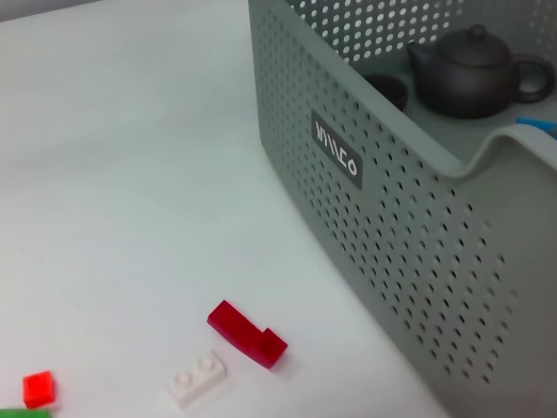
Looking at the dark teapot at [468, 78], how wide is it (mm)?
96 millimeters
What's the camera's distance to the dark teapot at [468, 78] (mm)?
501 millimeters
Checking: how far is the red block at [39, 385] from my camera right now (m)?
0.365 meters
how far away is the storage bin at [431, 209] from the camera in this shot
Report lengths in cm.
28.3 centimeters
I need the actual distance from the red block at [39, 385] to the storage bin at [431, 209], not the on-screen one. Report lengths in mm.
235 millimeters
